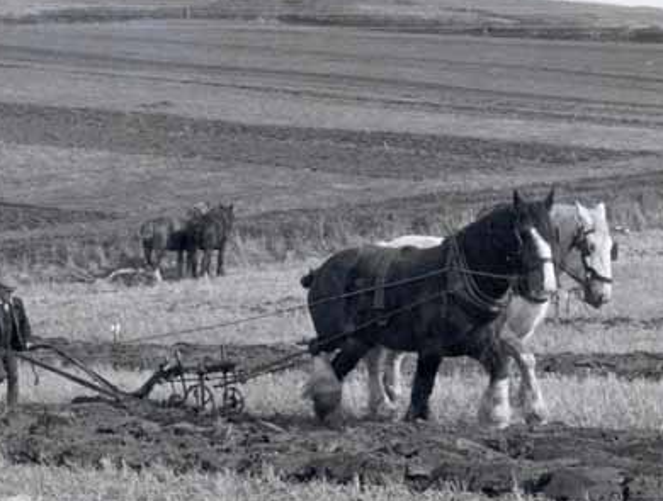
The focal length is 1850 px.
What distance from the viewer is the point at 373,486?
10408 millimetres

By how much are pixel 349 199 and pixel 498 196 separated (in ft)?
9.11

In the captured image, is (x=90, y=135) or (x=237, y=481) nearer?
(x=237, y=481)

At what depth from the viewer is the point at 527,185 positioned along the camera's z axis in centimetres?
3484

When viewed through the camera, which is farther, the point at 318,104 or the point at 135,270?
the point at 318,104

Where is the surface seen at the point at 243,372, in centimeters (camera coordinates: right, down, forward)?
(-71, 100, 1511)

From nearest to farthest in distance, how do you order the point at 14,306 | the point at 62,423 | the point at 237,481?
the point at 237,481 → the point at 62,423 → the point at 14,306

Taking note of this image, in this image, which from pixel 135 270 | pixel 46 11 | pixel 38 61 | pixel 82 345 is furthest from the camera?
pixel 46 11

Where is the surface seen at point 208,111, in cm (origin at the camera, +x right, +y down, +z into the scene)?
(-322, -364, 4819)

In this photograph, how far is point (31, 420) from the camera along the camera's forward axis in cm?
1400

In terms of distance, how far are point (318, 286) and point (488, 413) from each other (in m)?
2.17

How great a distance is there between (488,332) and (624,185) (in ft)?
71.4

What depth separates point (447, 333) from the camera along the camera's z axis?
45.8ft

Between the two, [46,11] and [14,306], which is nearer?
[14,306]

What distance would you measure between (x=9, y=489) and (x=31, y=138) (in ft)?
107

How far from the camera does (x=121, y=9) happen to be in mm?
78398

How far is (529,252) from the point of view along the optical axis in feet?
44.5

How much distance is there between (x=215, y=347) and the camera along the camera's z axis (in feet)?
65.9

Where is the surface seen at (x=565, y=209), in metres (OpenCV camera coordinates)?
(1.93, -0.34, 15.26)

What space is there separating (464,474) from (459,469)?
0.10 meters

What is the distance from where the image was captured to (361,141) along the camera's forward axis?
4329 centimetres

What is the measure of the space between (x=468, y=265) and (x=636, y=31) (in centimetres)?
6642

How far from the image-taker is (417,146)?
140 ft
